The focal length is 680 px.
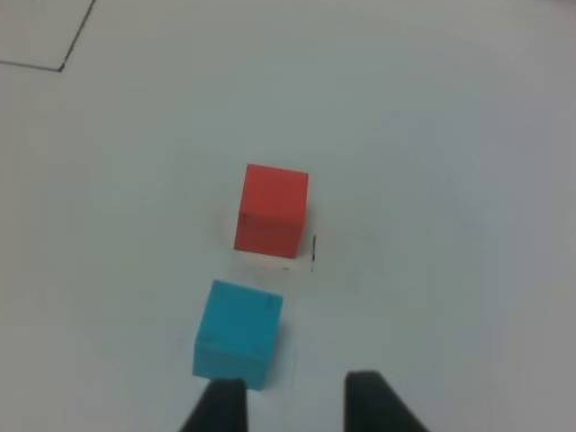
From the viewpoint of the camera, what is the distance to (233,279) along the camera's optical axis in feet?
1.362

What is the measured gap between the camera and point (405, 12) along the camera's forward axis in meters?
0.638

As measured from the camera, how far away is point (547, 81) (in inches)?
23.74

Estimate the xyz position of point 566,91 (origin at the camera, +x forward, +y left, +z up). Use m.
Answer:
(0.597, -0.235, 0.105)

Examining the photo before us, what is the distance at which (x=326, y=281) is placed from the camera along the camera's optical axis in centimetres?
42.6

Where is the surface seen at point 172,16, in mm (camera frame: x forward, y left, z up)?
(577, 96, 166)

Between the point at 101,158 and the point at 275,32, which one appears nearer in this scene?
the point at 101,158

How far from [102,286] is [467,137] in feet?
0.989

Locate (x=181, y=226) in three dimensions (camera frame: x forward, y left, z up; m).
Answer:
(0.435, 0.068, -0.007)

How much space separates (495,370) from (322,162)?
18.4cm

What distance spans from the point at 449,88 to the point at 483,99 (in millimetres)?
29

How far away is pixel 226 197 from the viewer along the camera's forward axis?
0.458m

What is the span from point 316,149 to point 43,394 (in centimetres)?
25.5

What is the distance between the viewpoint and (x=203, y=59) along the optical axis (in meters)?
0.549

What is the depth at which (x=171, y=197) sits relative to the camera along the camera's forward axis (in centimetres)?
45.0

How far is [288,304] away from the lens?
410mm

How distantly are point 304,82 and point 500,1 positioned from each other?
249 mm

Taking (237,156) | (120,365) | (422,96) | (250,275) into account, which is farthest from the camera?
(422,96)

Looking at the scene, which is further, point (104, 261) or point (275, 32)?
point (275, 32)

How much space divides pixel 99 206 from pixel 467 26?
0.386 metres

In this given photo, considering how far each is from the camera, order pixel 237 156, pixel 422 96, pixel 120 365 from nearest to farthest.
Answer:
pixel 120 365, pixel 237 156, pixel 422 96

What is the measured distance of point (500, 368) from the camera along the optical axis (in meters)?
0.406
